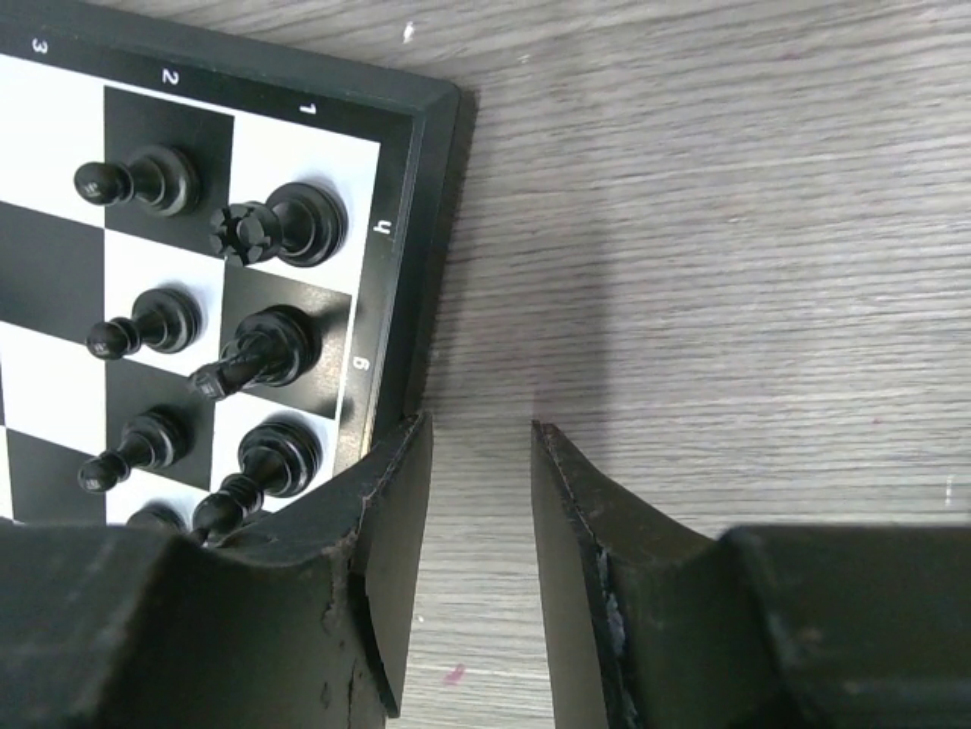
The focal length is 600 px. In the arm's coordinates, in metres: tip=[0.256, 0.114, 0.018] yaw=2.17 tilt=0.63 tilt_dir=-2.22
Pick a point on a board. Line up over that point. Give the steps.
Board: pixel (99, 84)
Spot straight below the gripper: (481, 427)
Offset right in the image ≈ -0.081 m
Offset up in the image ≈ 0.081 m
Image right, in the arm's axes = (cos(yaw), sin(yaw)) = (cos(2.17), sin(2.17)) = (-0.564, 0.826)
Image up, in the arm's axes = (-sin(yaw), cos(yaw)) = (-0.826, -0.564)
Move = offset right × image right + offset up × image up = -0.081 × (-0.564, 0.826) + 0.081 × (-0.826, -0.564) = (-0.021, -0.113) m
Target = tip + move = (0.256, 0.114) + (-0.021, -0.113) = (0.235, 0.001) m
Length of the move = √((-0.021)² + (-0.113)²) = 0.115 m
Already lined up (within 0.02 m)? 0.115 ≥ 0.02, so no
